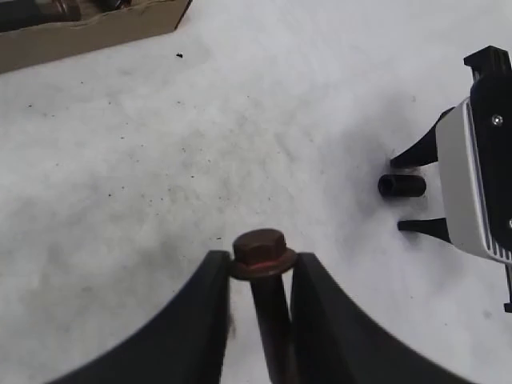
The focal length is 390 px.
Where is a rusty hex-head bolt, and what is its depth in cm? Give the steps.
Pixel: (262, 254)
Edge pixels: (235, 258), (288, 248)
Apparent span = sqrt((288 - 235)^2 + (258 - 248)^2) = 54 px
Real span: about 1.6 cm
Depth = focal length * real span / apparent span = 390 * 1.6 / 54 = 11.6 cm
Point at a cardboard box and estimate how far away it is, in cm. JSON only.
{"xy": [26, 47], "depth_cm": 19.2}
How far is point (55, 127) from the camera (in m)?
0.21
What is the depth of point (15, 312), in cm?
17.6
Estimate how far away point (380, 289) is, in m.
0.28
